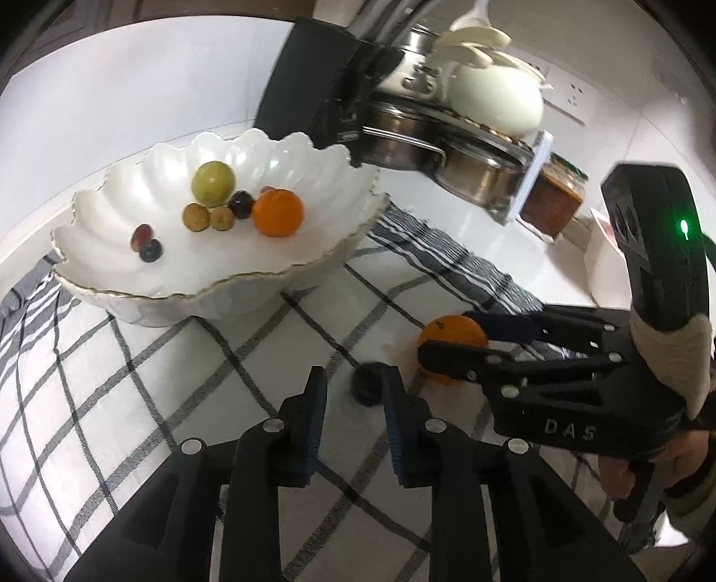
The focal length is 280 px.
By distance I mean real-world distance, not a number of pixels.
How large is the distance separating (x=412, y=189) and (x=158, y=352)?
38.7 centimetres

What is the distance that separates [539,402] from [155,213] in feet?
1.091

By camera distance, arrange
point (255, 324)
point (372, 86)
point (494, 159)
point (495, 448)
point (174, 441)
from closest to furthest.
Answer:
point (495, 448) < point (174, 441) < point (255, 324) < point (372, 86) < point (494, 159)

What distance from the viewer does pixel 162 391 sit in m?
0.130

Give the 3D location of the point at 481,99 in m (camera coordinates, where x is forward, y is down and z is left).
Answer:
(0.270, -0.283, -0.175)

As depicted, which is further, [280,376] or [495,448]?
[280,376]

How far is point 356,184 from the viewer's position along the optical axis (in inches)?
9.14

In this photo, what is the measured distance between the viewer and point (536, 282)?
0.949ft

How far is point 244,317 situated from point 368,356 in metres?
0.088

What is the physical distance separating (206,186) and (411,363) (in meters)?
0.241

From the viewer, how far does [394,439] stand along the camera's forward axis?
0.256 feet

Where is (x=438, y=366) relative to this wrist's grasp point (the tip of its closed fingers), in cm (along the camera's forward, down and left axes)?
(1.1, -0.1, -4.6)

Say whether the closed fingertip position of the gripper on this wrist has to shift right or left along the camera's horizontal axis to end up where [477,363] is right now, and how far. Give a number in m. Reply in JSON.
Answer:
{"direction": "right", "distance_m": 0.058}

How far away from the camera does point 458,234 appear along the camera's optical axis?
0.319 meters

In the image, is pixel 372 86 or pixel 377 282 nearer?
pixel 377 282

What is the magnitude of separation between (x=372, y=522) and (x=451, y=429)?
0.083 metres

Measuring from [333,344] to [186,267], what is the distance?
135 mm

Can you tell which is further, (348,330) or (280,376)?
(348,330)

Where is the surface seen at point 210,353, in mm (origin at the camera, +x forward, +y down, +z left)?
(155, 31, 91)

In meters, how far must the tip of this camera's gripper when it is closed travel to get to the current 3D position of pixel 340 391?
0.032

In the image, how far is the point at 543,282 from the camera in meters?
0.293

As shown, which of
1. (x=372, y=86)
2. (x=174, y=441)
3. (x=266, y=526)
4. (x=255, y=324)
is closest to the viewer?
(x=266, y=526)

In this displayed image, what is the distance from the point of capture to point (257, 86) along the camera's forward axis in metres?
0.313

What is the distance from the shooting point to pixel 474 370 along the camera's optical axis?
119 mm

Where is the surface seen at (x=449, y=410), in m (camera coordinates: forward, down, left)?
(0.159, 0.068, -0.060)

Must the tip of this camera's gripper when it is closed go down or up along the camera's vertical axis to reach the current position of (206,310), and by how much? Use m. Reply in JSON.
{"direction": "up", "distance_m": 0.032}

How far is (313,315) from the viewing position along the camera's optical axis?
0.191 meters
